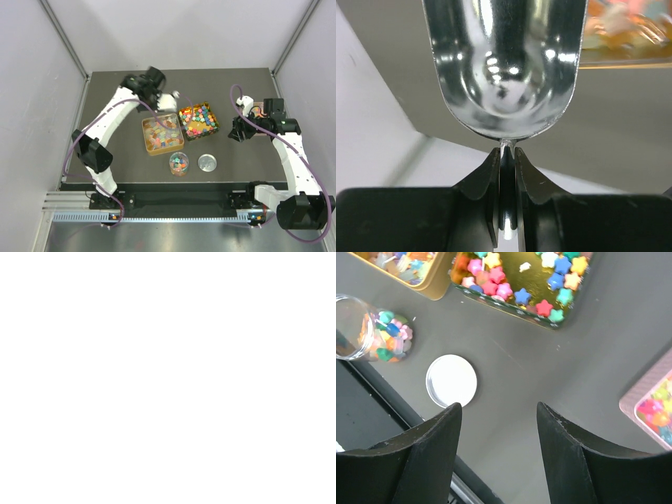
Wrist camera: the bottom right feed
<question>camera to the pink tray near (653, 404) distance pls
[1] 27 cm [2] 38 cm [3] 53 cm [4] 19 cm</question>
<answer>[1] 27 cm</answer>
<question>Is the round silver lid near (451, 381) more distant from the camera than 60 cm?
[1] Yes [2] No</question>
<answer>[2] No</answer>
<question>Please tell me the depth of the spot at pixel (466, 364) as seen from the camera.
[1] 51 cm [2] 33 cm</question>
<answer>[2] 33 cm</answer>
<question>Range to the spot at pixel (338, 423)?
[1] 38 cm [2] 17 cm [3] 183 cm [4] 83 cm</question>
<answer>[1] 38 cm</answer>
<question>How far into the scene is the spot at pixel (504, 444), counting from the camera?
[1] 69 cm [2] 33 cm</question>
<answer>[2] 33 cm</answer>
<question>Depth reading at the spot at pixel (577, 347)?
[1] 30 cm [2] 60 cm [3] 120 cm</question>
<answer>[1] 30 cm</answer>
